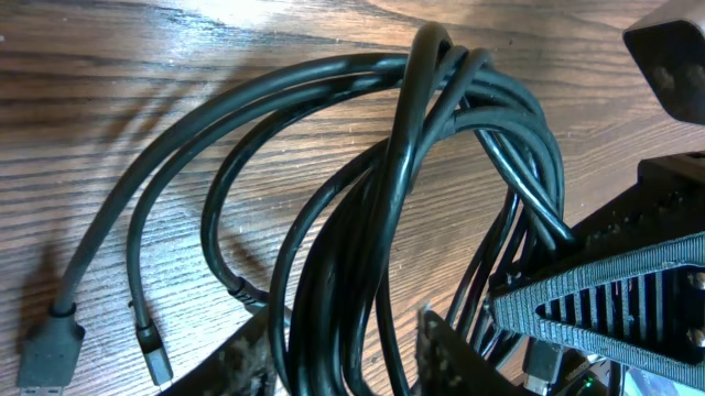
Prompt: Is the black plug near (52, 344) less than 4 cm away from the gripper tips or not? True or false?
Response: false

